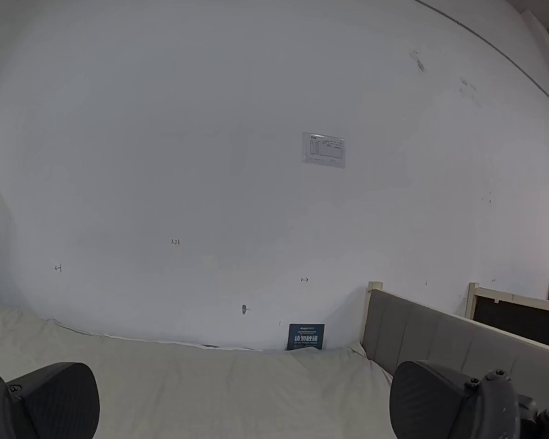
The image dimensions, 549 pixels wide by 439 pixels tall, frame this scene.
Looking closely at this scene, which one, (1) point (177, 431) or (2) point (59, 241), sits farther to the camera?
(2) point (59, 241)

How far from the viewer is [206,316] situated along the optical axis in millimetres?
1116

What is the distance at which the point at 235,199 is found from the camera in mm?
1186

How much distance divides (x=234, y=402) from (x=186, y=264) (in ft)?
2.177

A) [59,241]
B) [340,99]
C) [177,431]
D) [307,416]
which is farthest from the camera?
[340,99]

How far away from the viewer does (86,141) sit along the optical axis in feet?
3.552

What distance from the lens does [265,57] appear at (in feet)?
4.164

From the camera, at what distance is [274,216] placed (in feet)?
3.966

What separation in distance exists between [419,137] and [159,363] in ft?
5.797

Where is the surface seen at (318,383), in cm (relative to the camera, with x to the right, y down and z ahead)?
(16.8, 56.7, 78.5)

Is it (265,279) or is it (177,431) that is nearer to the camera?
(177,431)

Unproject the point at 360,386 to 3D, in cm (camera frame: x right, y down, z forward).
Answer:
(31.0, 56.4, 74.5)

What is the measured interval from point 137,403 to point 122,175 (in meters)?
1.004

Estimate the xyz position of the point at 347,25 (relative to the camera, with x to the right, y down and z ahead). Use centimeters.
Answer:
(51.1, -127.9, 138.6)

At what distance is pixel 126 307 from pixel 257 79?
1.328 metres

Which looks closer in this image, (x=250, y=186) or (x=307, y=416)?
(x=307, y=416)

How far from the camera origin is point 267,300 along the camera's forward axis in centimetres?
117.1

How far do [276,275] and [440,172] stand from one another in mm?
1176

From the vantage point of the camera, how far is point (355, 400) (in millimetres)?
656

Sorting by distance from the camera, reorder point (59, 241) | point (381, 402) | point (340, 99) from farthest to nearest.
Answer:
point (340, 99)
point (59, 241)
point (381, 402)

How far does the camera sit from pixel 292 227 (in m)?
1.219

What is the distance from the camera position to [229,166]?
3.918 ft

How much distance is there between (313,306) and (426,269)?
0.709 meters
